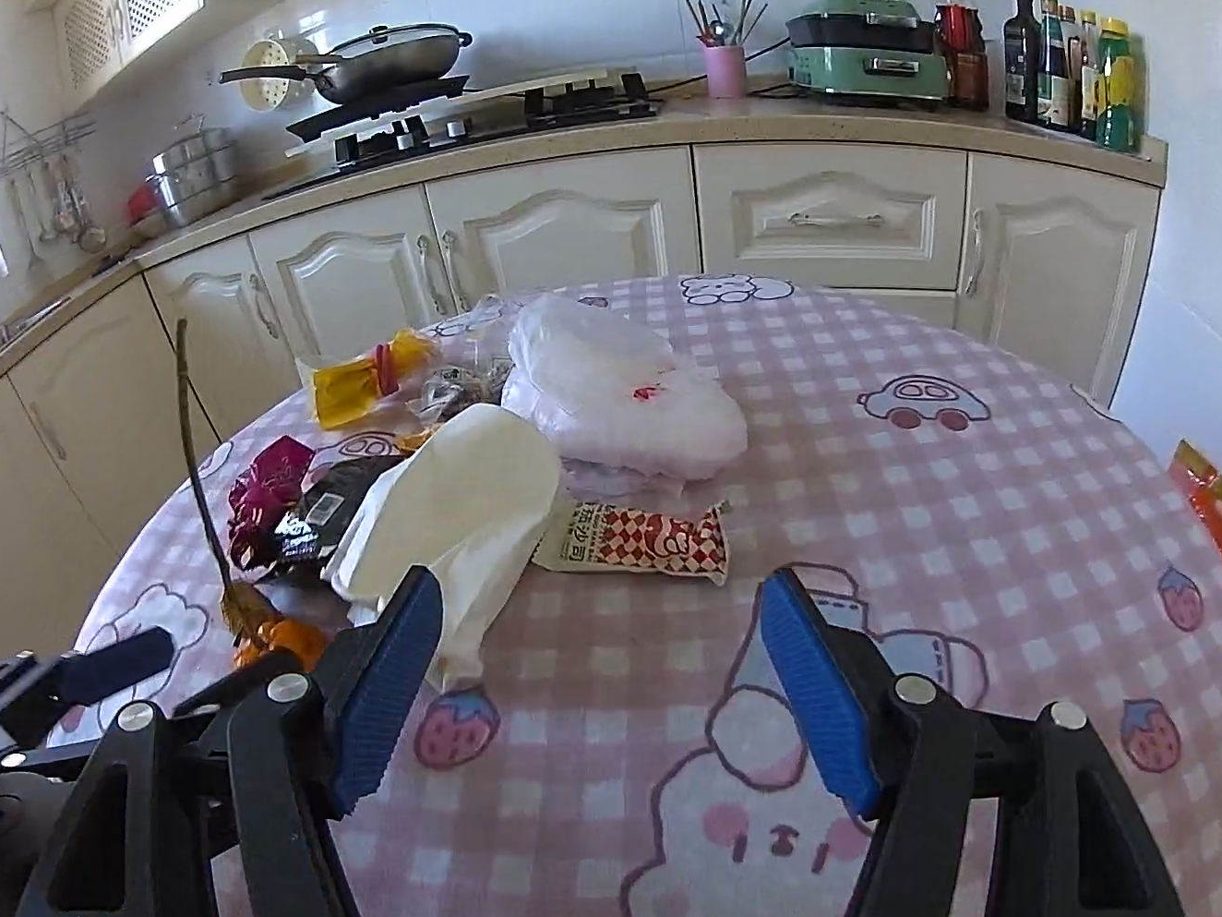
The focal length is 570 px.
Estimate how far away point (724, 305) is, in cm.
36.3
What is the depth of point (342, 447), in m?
0.298
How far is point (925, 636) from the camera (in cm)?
15.5
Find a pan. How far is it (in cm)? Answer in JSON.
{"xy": [397, 56], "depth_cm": 86.6}
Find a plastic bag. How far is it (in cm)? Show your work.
Location: (597, 381)
Edges: (513, 363), (746, 429)
Size in pixels = √((746 - 513)² + (429 - 363)²) = 242 px
Real size ≈ 9.7 cm
Depth = focal length · real size / size in pixels = 570 · 9.7 / 242 = 22.8 cm
